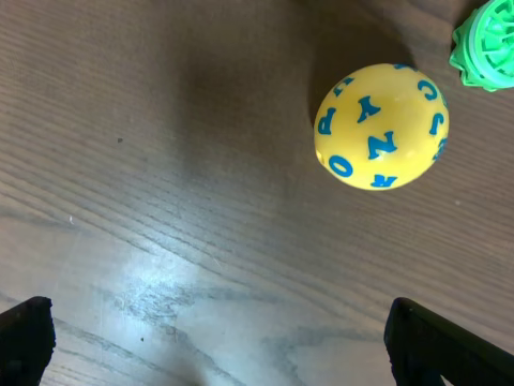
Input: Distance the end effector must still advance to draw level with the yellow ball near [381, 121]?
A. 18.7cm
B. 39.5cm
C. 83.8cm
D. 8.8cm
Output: D.
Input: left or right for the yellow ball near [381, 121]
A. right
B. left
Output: A.
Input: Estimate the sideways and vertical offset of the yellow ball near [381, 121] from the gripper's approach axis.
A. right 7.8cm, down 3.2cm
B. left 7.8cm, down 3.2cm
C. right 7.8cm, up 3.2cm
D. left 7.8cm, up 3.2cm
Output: C.
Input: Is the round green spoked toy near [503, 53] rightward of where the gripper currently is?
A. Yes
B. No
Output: A.
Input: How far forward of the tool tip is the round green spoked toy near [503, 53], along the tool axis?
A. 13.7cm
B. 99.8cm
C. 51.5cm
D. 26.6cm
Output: A.
